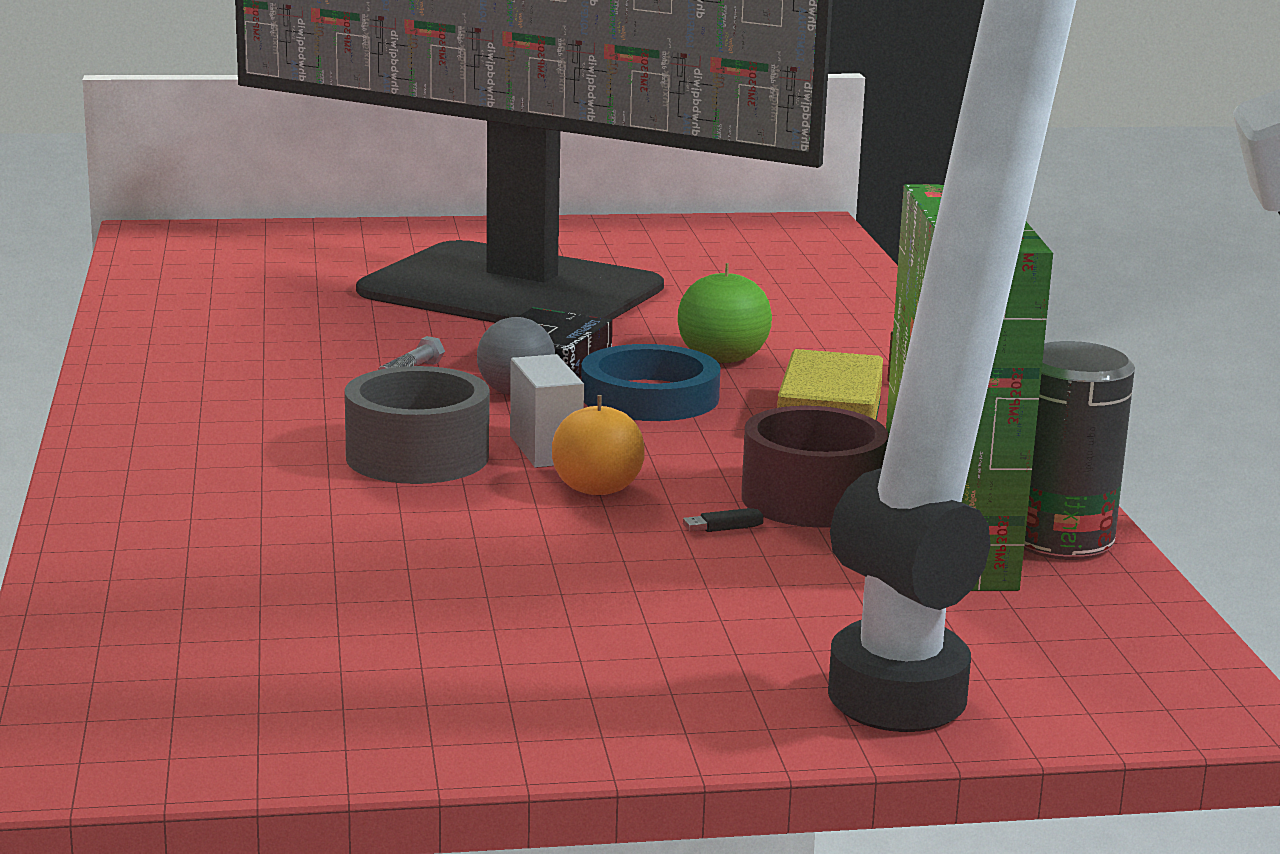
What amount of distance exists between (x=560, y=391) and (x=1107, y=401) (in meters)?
0.359

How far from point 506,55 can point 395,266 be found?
0.212 metres

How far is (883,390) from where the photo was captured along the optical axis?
162.6 centimetres

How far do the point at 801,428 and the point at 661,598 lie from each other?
8.60 inches

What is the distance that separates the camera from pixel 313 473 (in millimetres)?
1440

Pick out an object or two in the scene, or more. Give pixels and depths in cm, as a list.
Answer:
- ball (508, 347): 155.9 cm
- box (541, 403): 144.5 cm

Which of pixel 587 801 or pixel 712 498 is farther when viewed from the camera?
pixel 712 498

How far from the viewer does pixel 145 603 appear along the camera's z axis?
1.248 metres

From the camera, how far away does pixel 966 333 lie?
1082 mm

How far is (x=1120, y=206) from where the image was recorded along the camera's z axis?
5.525 m

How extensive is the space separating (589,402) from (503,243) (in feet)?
0.984

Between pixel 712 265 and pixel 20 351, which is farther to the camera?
pixel 20 351

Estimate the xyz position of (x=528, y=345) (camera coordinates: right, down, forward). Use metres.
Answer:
(-0.079, -0.058, 1.560)

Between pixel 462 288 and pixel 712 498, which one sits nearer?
pixel 712 498

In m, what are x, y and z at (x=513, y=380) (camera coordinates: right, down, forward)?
(-0.086, -0.032, 1.492)

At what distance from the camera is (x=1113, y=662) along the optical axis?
1.214m

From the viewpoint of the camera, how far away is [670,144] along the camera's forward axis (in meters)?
1.721

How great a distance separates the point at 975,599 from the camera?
128.7 centimetres
